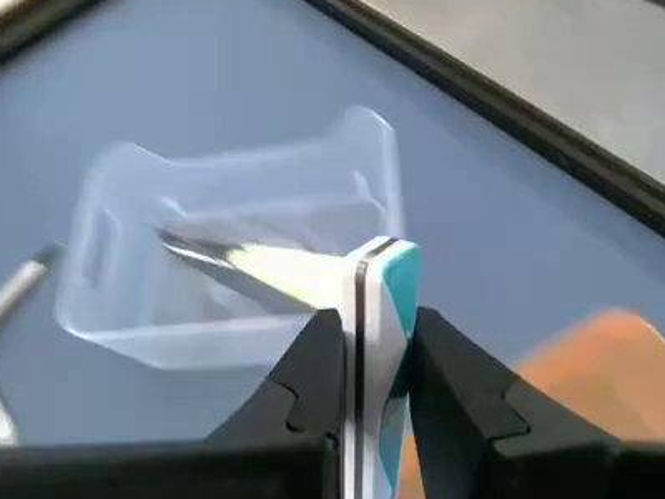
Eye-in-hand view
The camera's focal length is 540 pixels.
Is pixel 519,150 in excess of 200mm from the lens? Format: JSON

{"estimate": true}

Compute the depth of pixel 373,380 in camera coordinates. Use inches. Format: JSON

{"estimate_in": 3.7}

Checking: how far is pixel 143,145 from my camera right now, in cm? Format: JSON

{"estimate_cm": 46.6}

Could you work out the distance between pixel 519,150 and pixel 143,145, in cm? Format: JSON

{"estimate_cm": 31.0}

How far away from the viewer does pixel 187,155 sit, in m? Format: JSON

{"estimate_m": 0.450}

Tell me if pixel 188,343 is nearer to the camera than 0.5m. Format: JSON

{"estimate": true}

